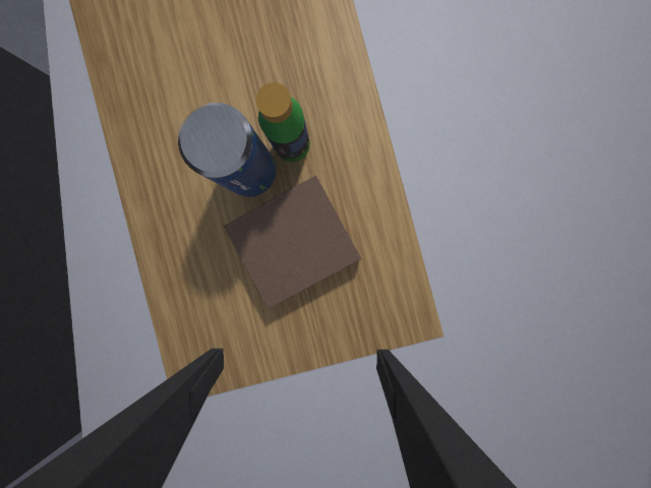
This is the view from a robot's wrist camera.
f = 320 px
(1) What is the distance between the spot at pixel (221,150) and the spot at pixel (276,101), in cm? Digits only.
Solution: 6.4
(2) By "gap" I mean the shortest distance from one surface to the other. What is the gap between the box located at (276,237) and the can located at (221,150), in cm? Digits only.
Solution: 1.6
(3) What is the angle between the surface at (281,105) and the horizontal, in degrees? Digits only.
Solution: 1
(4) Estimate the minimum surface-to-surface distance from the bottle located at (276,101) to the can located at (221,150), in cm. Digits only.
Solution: 0.6
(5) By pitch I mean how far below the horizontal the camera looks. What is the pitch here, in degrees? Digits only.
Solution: 88
